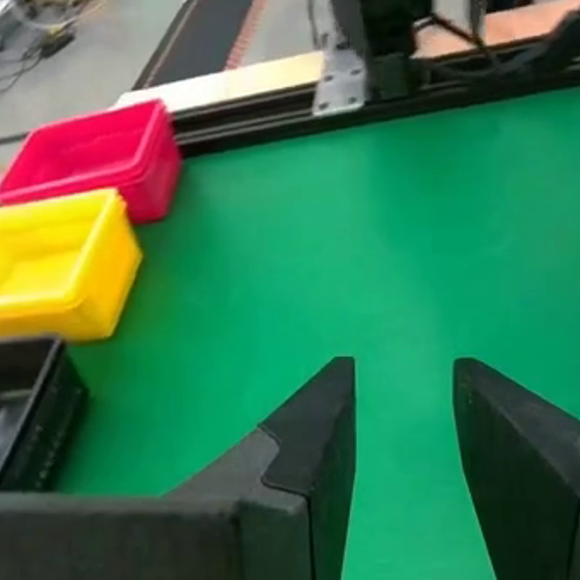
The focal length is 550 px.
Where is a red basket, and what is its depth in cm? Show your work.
Position in the image: (108, 149)
Edges: (24, 146), (180, 166)
Size in pixels = √((180 − 24)² + (166 − 146)²) = 157 px
Physical size ≈ 15.6 cm
Distance from the camera = focal length × physical size ÷ size in pixels = 550 × 15.6 ÷ 157 = 54.6 cm
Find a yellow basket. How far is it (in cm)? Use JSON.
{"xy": [33, 270], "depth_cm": 50.6}
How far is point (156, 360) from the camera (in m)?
0.420
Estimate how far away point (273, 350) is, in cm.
39.8
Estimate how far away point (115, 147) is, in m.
0.572
